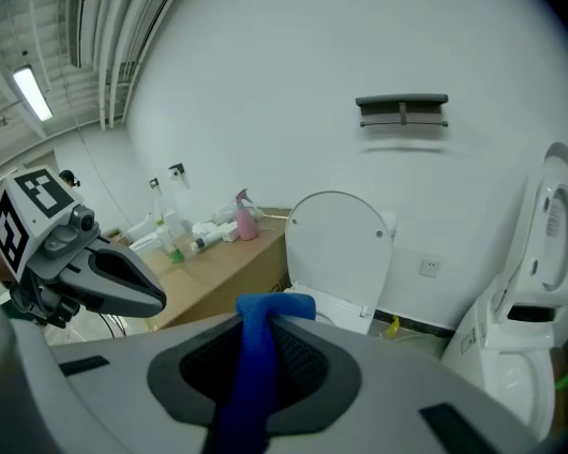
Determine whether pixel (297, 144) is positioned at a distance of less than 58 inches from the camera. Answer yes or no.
Yes
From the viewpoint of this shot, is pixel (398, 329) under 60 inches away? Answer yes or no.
Yes
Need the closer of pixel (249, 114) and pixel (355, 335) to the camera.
Pixel (355, 335)
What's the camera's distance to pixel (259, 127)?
30.3 inches
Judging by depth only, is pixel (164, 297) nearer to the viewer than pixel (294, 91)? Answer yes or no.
Yes
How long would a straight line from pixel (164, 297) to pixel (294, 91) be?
32.7 inches
